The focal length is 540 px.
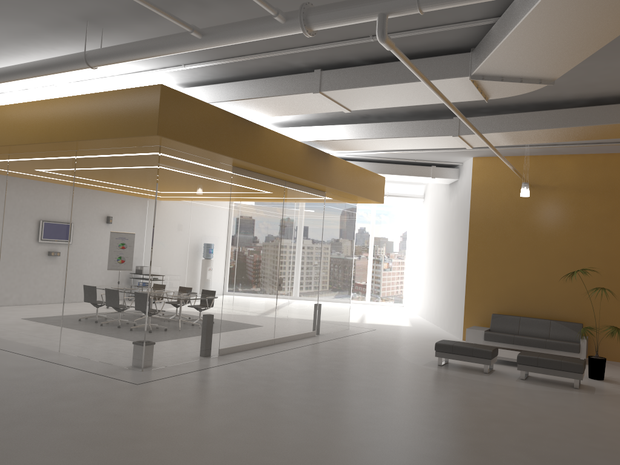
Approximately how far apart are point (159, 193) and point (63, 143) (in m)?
1.81

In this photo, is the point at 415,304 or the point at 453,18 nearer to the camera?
the point at 453,18

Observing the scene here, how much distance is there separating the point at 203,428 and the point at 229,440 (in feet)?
1.40

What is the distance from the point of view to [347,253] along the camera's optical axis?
13410 mm

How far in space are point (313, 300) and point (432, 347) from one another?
2771 mm

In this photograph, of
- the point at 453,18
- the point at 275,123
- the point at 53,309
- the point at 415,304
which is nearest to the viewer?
the point at 453,18

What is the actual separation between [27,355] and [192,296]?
104 inches

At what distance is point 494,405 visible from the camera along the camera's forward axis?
7201 mm

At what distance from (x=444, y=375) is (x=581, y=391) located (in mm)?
2079

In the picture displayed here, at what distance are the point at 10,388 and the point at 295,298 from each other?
5.94 meters

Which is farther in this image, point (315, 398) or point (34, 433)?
point (315, 398)

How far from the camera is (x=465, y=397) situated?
24.7 feet

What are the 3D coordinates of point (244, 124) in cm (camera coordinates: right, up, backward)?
(-106, 177, -878)

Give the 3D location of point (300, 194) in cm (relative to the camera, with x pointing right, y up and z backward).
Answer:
(-20, 80, -1137)

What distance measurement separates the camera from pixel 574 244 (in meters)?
12.0

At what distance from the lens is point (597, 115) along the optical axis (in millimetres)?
8024

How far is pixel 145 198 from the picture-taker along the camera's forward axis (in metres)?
7.90

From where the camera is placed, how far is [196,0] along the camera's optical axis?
19.0 feet

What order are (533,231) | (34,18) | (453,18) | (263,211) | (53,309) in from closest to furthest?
(453,18), (34,18), (53,309), (263,211), (533,231)

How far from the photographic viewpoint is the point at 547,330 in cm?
1174

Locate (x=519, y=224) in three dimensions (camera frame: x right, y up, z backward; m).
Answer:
(4.91, 0.18, -12.61)

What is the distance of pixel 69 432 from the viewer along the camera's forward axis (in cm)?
513

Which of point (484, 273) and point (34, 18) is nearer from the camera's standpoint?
point (34, 18)
